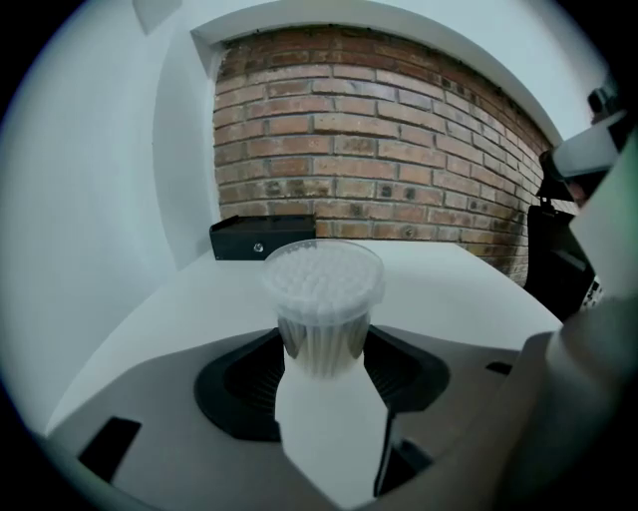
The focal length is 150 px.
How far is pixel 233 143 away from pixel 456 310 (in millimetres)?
625

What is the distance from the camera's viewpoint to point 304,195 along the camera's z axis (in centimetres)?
39.9

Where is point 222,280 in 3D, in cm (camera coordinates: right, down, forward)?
(-18.0, 4.9, 24.9)

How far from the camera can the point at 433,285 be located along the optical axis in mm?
237

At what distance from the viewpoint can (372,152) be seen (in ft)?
1.145

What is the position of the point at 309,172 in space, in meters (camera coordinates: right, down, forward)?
(-0.029, -0.221, 0.374)

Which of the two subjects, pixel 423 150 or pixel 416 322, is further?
pixel 423 150

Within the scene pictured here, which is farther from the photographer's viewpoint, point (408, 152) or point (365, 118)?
point (408, 152)

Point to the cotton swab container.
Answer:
[324,300]

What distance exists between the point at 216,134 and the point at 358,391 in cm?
61.8

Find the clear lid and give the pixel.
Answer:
[324, 272]

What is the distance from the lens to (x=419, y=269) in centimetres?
28.8

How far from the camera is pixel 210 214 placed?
386 millimetres

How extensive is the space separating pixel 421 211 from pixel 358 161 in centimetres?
24.6

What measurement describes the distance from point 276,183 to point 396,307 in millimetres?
404

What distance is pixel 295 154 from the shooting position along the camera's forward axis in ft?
1.163

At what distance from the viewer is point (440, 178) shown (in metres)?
0.364

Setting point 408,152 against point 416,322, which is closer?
point 416,322

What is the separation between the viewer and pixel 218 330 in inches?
6.07
